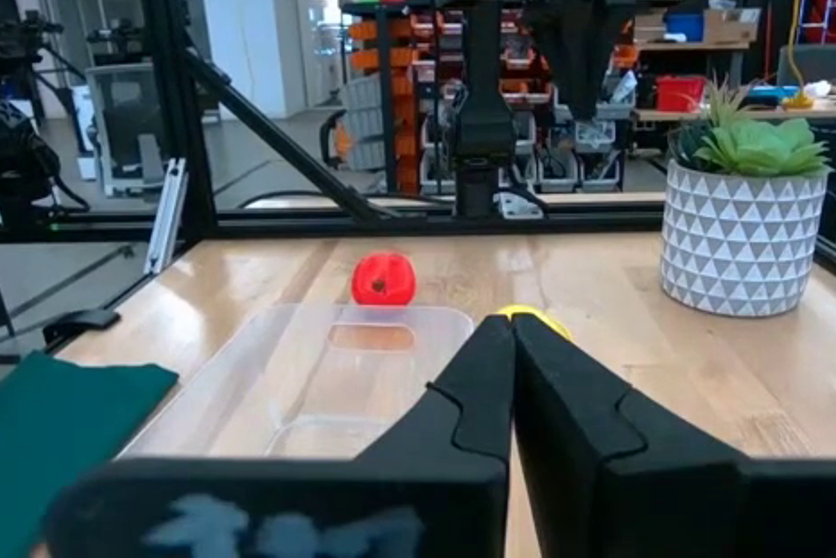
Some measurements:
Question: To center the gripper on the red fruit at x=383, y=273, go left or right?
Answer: left

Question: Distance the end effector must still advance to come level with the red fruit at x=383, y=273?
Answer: 385 mm

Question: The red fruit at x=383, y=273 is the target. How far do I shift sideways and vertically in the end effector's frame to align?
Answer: 73 mm to the left, then 160 mm down

